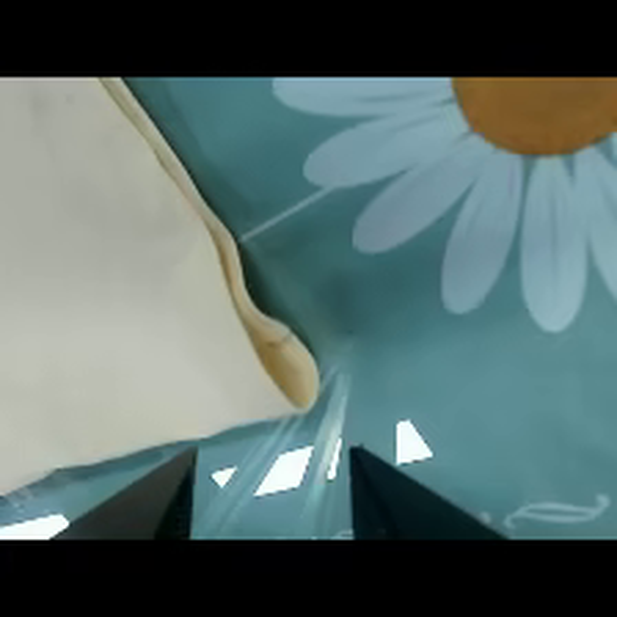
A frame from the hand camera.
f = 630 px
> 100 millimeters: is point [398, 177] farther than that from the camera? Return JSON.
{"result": true}
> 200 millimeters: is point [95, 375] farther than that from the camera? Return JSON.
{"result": true}
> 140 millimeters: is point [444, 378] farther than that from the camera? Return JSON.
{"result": true}
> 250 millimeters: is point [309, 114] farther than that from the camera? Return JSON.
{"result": false}
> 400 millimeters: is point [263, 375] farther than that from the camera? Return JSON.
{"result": false}
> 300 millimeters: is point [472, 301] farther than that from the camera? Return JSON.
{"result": false}
